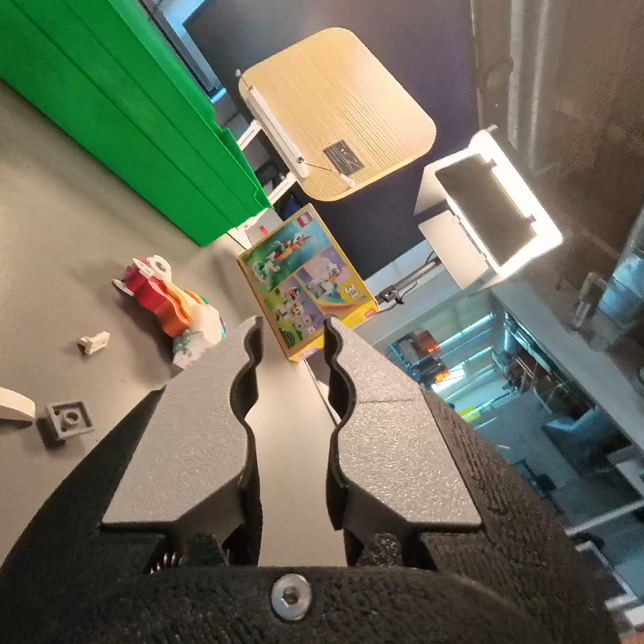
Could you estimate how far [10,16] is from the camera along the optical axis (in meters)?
0.246

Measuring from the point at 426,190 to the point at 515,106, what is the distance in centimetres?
312.9

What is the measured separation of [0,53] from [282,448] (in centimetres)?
37.2

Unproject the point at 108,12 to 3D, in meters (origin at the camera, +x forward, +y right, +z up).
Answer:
(0.261, -0.154, 0.217)

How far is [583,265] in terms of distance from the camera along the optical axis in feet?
14.214

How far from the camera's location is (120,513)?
0.195 ft

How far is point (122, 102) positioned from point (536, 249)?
0.562 m

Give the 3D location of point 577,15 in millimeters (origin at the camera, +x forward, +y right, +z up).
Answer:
(2750, 1708, 2042)

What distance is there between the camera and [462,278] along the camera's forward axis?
2.707ft

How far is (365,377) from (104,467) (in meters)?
0.067

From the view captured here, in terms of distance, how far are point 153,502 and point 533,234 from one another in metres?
0.622

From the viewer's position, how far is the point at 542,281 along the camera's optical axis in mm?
5094

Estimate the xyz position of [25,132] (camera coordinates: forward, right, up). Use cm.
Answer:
(25.6, -21.9, 13.7)

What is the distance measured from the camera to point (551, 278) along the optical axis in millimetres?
5024

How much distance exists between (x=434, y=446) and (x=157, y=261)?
244 mm

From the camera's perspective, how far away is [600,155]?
3.267 meters

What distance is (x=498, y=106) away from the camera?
1.831 metres

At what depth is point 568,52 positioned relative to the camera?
295.3 centimetres
